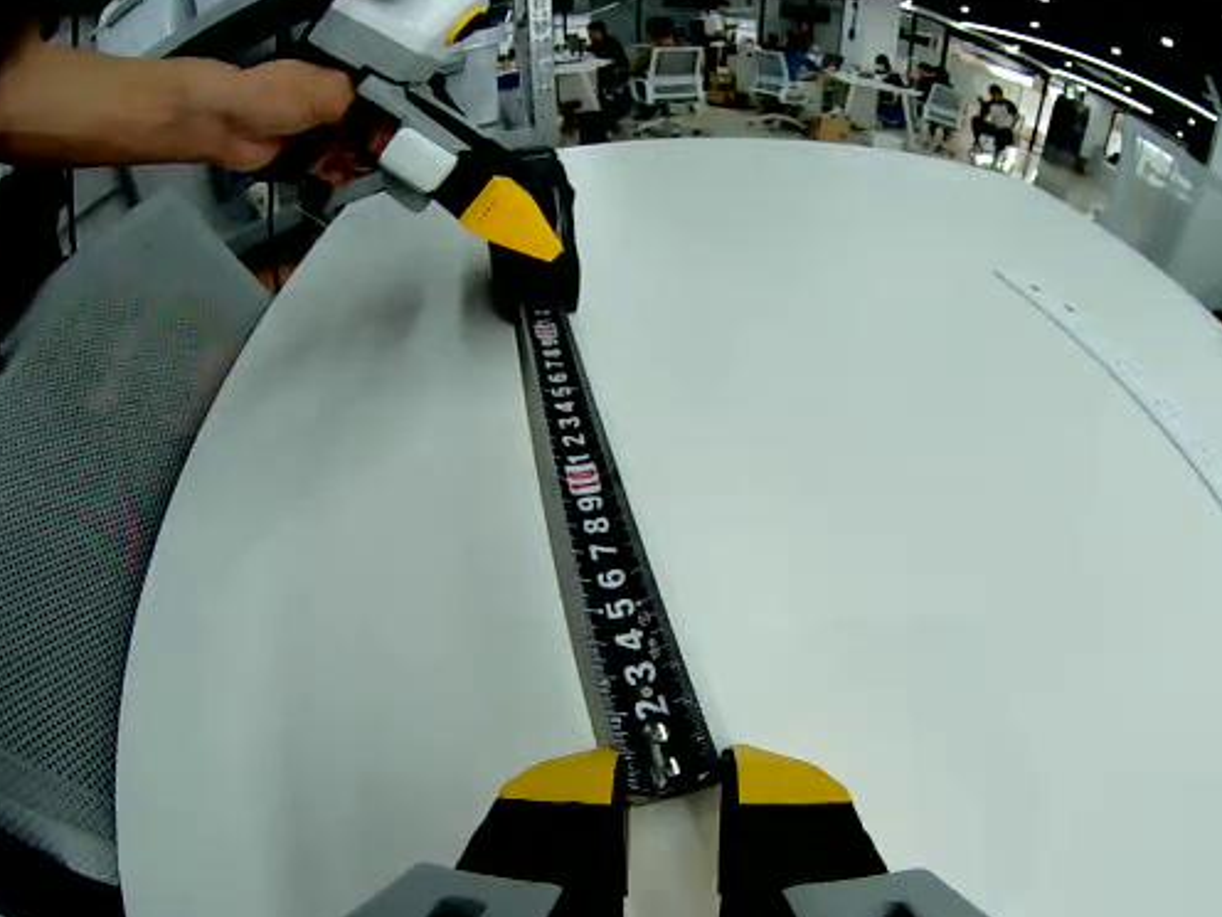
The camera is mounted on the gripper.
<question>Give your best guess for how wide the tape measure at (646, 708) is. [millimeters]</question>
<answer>Probably around 26 millimeters.</answer>
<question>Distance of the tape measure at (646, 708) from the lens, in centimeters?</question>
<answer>It's 11.8 centimeters away.</answer>
